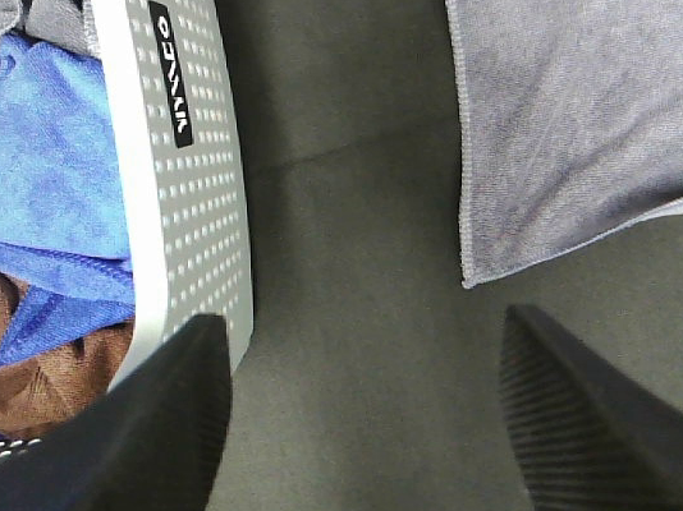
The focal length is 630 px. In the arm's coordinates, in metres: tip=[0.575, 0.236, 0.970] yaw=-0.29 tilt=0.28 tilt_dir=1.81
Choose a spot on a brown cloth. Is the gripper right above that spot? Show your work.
Brown cloth: pixel (33, 395)
Where the gripper would land: (412, 195)
Gap right in the picture ~ -0.176 m
Gap up in the picture ~ -0.093 m
Picture right, in the arm's axes = (cos(yaw), sin(yaw)) = (cos(-0.29), sin(-0.29)) = (0.958, -0.286)
Picture up, in the arm's axes = (-sin(yaw), cos(yaw)) = (0.286, 0.958)
Move = gap right * picture right + gap up * picture up = -0.176 * (0.958, -0.286) + (-0.093) * (0.286, 0.958) = (-0.195, -0.039) m
Goal = tip + move = (0.575, 0.236) + (-0.195, -0.039) = (0.380, 0.197) m
Distance to move = sqrt((-0.195)**2 + (-0.039)**2) = 0.199 m
Lined up (within 0.02 m)? 0.199 >= 0.02, so no
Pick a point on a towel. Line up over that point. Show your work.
Towel: pixel (610, 32)
Where the gripper would land: (412, 195)
Gap right in the picture ~ 0.101 m
Gap up in the picture ~ 0.091 m
Picture right, in the arm's axes = (cos(yaw), sin(yaw)) = (cos(-0.29), sin(-0.29)) = (0.958, -0.286)
Picture up, in the arm's axes = (-sin(yaw), cos(yaw)) = (0.286, 0.958)
Move = gap right * picture right + gap up * picture up = 0.101 * (0.958, -0.286) + 0.091 * (0.286, 0.958) = (0.123, 0.058) m
Goal = tip + move = (0.575, 0.236) + (0.123, 0.058) = (0.698, 0.294) m
Distance to move = sqrt(0.123**2 + 0.058**2) = 0.136 m
Lined up before the move (within 0.02 m)? 0.136 >= 0.02, so no
